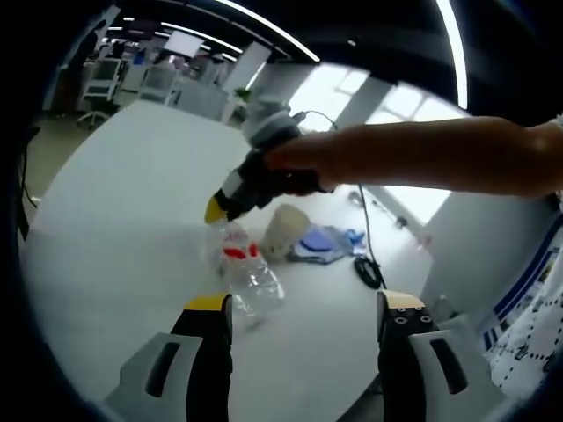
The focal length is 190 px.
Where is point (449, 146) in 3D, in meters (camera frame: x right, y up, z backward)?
(0.147, 0.068, -0.129)

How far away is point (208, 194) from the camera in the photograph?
35.3 centimetres

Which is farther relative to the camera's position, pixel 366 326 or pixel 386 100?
pixel 386 100

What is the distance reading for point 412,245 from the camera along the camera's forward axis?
1223mm

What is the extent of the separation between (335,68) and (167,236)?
15.164 feet

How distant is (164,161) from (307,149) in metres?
0.359

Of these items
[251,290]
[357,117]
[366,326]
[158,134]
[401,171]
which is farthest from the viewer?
[357,117]

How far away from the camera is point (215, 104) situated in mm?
1270

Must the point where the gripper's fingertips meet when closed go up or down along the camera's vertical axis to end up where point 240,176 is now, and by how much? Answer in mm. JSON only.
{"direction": "up", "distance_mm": 98}

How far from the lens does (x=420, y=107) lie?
6.768 ft

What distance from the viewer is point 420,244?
4.956 feet

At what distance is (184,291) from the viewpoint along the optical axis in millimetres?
178

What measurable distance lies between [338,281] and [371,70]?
3937mm

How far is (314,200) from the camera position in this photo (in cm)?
69.4

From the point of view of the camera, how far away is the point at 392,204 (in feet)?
7.698

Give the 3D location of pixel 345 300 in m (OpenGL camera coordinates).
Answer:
(0.091, -0.166, -0.336)

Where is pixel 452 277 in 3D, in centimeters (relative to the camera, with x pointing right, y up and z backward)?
(189.6, -75.6, -163.2)

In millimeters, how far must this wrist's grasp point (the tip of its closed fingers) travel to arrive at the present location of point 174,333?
86

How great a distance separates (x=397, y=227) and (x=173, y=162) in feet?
5.059

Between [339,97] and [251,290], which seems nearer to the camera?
[251,290]

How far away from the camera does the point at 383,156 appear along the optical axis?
0.165 meters

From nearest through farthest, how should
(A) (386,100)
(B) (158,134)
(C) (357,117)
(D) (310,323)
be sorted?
(D) (310,323)
(B) (158,134)
(A) (386,100)
(C) (357,117)

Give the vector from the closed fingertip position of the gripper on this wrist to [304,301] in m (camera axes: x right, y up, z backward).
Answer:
(0.012, -0.087, -0.156)

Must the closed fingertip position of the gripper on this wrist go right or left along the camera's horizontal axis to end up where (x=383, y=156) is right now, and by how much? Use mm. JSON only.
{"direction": "right", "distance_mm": 86}

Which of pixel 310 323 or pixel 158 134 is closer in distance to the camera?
pixel 310 323

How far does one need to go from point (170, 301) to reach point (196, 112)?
1.589 m

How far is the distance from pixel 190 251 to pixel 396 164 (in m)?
0.277
